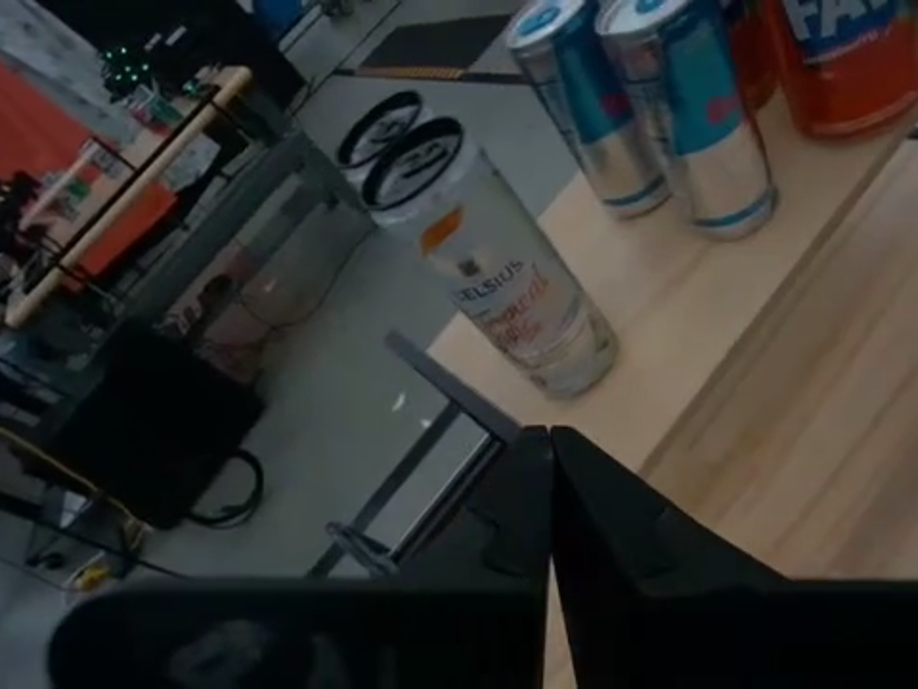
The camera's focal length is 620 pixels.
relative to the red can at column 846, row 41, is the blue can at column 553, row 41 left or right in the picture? left
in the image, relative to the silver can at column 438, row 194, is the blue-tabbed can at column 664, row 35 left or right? right
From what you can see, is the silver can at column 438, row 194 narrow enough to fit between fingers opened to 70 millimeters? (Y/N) Y
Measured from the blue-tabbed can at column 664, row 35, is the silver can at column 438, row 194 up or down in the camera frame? down
